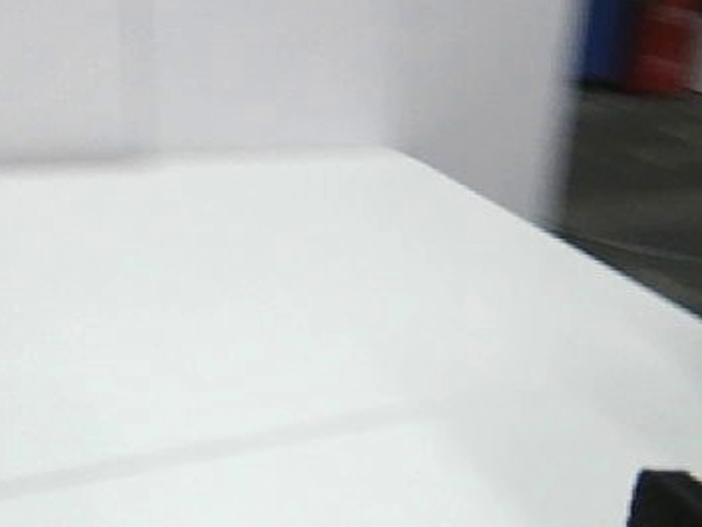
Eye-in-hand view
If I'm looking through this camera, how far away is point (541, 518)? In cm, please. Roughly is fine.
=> About 70cm.
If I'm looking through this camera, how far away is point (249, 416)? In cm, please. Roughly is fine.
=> About 76cm.
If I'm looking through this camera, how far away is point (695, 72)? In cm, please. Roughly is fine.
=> About 587cm.
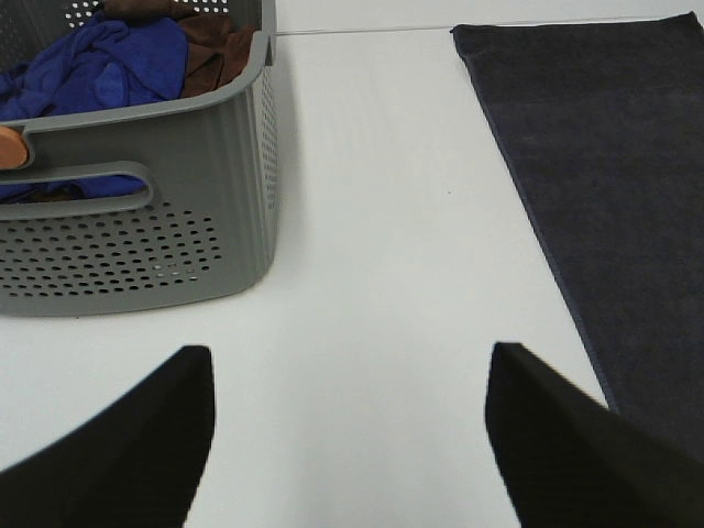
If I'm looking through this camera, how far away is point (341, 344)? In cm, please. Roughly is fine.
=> About 41cm.
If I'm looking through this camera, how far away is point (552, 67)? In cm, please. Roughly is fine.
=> About 66cm.
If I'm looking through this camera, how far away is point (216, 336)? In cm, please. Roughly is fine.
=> About 42cm.
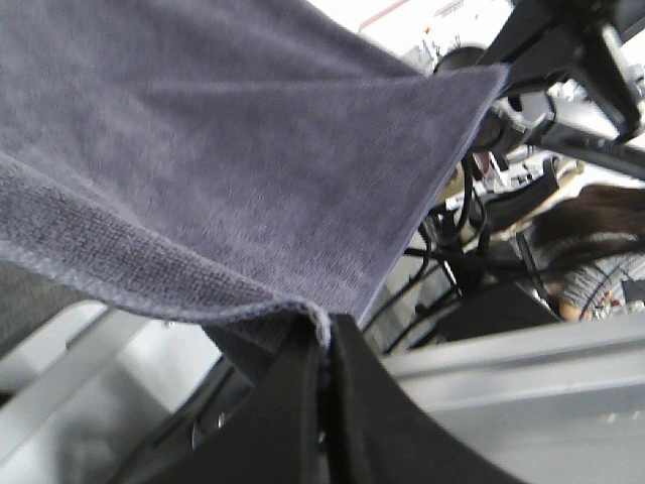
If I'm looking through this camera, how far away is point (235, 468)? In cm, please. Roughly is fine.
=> About 6cm.
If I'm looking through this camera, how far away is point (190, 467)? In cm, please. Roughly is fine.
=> About 6cm.
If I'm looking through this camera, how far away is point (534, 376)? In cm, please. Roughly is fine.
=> About 18cm.
